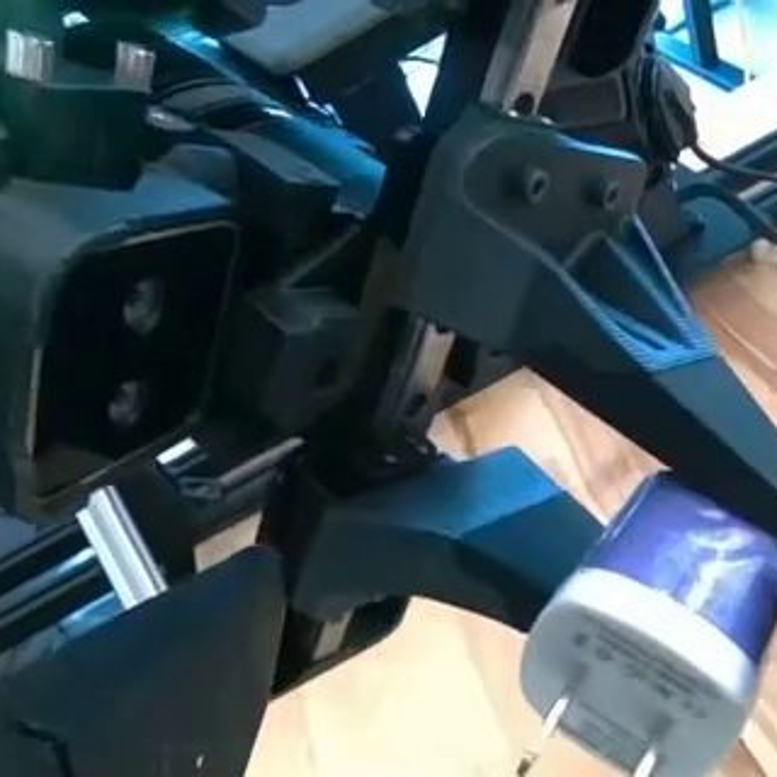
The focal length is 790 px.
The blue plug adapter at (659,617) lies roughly 0.6 inches from the fingertips.
